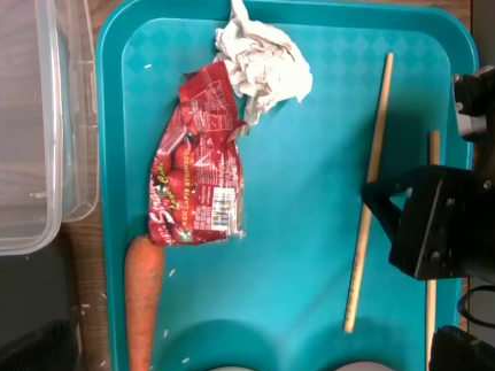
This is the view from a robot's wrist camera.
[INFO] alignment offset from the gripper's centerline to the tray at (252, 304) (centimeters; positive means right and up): -0.2, -14.5
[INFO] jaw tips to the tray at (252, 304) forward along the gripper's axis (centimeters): 18.2
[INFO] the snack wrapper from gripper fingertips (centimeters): 19.8
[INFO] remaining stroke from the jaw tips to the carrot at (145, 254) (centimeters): 16.3
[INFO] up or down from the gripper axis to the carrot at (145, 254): down
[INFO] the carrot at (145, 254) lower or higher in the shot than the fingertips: higher
